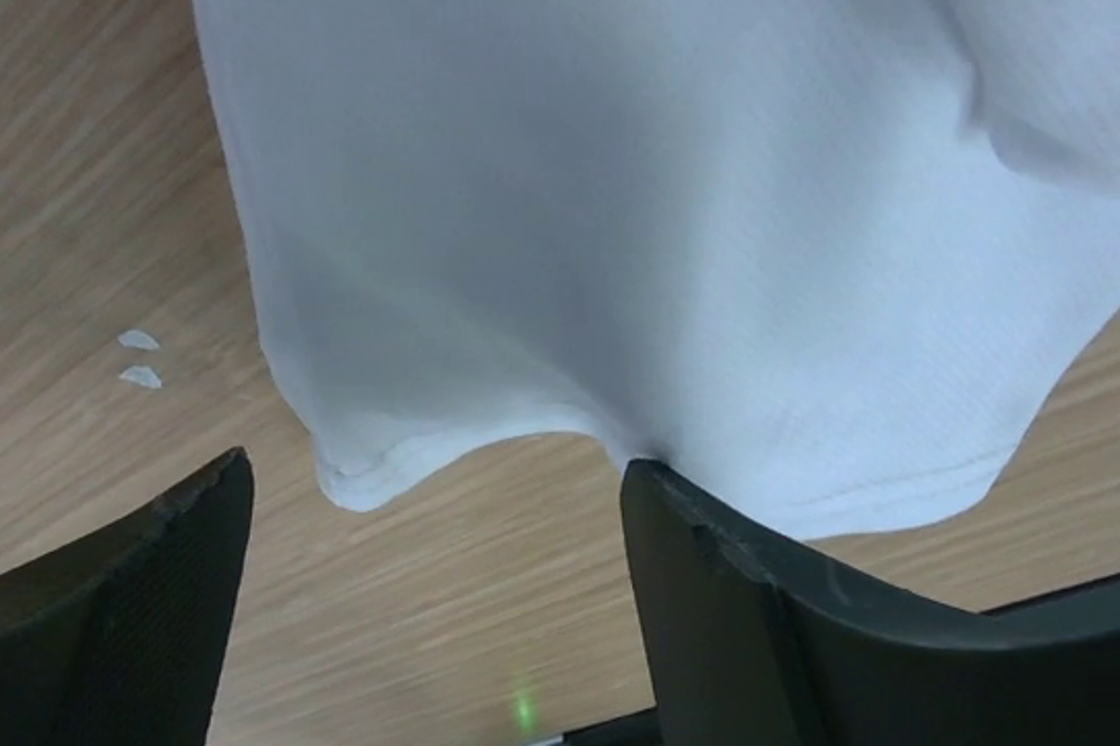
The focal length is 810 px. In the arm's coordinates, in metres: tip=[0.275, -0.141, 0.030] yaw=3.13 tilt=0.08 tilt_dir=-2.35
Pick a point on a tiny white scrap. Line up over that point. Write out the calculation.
Tiny white scrap: at (139, 375)
Where the gripper would land: (440, 443)
Error right in the image ~ -0.057 m
Error up in the image ~ 0.007 m
Image right, in the arm's axes = (cos(yaw), sin(yaw)) = (cos(3.13), sin(3.13)) = (-1.000, 0.012)
Image up, in the arm's axes = (-sin(yaw), cos(yaw)) = (-0.012, -1.000)
Move = error right * image right + error up * image up = -0.057 * (-1.000, 0.012) + 0.007 * (-0.012, -1.000) = (0.057, -0.008) m
Goal = tip + move = (0.275, -0.141) + (0.057, -0.008) = (0.332, -0.149) m
Length of the move = sqrt(0.057**2 + (-0.008)**2) = 0.058 m
Lined up before moving (within 0.02 m)? 0.058 >= 0.02, so no
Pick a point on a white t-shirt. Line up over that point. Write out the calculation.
White t-shirt: at (718, 174)
Where the gripper would land: (440, 443)
Error right in the image ~ 0.036 m
Error up in the image ~ 0.063 m
Image right, in the arm's axes = (cos(yaw), sin(yaw)) = (cos(3.13), sin(3.13)) = (-1.000, 0.012)
Image up, in the arm's axes = (-sin(yaw), cos(yaw)) = (-0.012, -1.000)
Move = error right * image right + error up * image up = 0.036 * (-1.000, 0.012) + 0.063 * (-0.012, -1.000) = (-0.037, -0.063) m
Goal = tip + move = (0.275, -0.141) + (-0.037, -0.063) = (0.238, -0.204) m
Length of the move = sqrt((-0.037)**2 + (-0.063)**2) = 0.073 m
Lined up before moving (within 0.02 m)? 0.073 >= 0.02, so no
